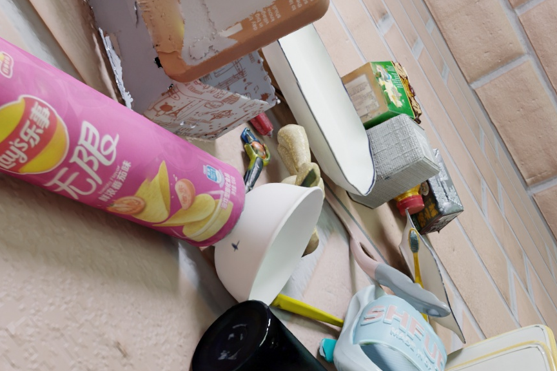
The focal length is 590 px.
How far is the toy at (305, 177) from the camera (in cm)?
60.2
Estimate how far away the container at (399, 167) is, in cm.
83.5
